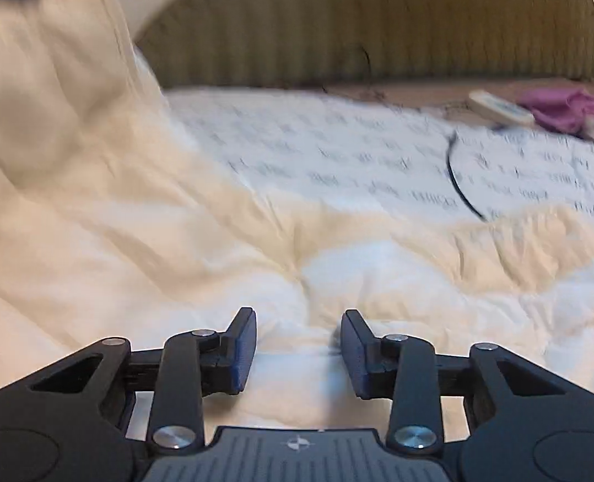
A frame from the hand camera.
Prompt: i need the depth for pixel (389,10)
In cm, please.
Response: 106

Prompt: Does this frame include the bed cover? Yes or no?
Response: yes

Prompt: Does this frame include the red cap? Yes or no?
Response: no

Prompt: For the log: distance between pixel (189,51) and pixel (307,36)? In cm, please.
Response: 33

